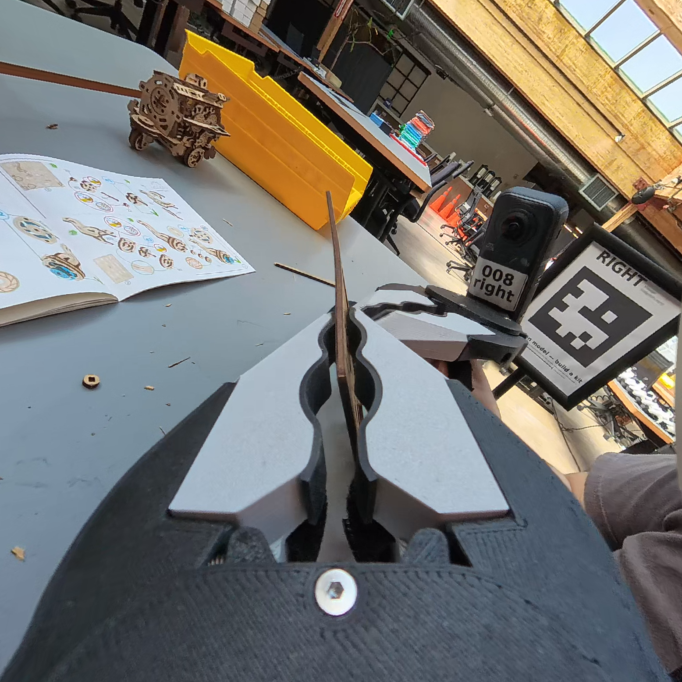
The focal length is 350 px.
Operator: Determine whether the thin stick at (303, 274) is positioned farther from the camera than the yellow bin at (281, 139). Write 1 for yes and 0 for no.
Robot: 0
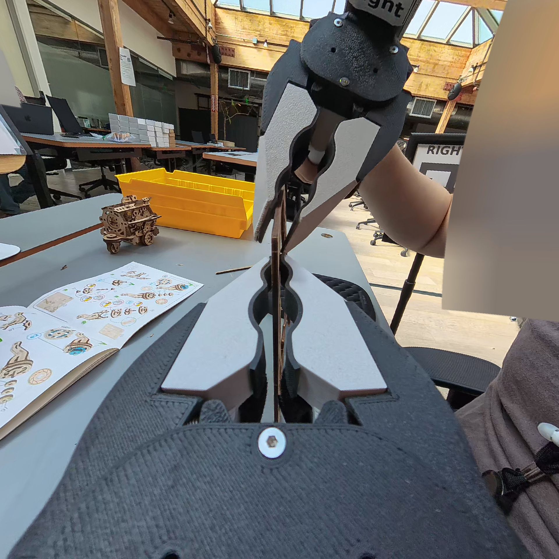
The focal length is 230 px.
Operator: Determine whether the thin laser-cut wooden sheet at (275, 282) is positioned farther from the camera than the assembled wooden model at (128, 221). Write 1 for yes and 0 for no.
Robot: 0
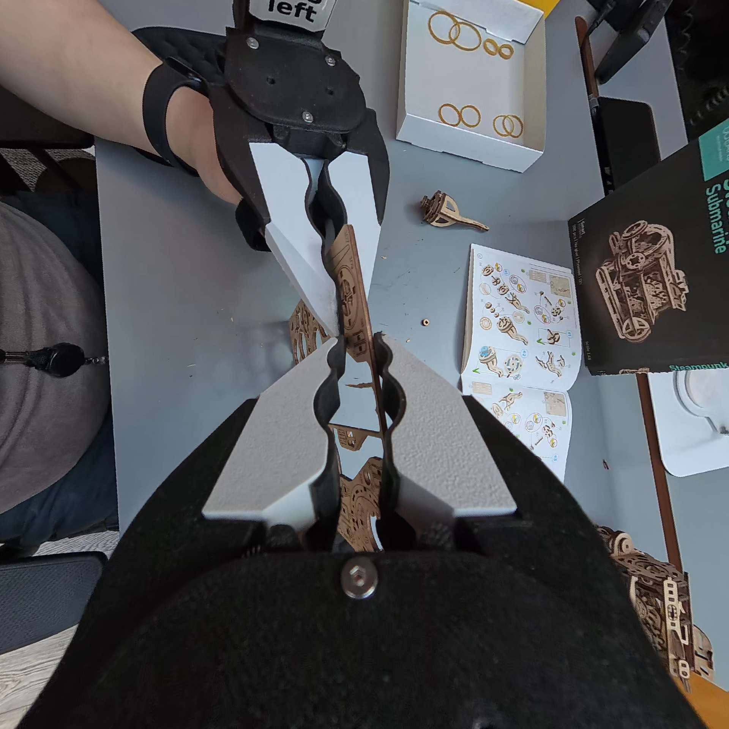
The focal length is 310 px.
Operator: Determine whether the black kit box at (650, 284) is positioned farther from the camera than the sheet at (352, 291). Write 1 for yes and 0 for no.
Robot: 1
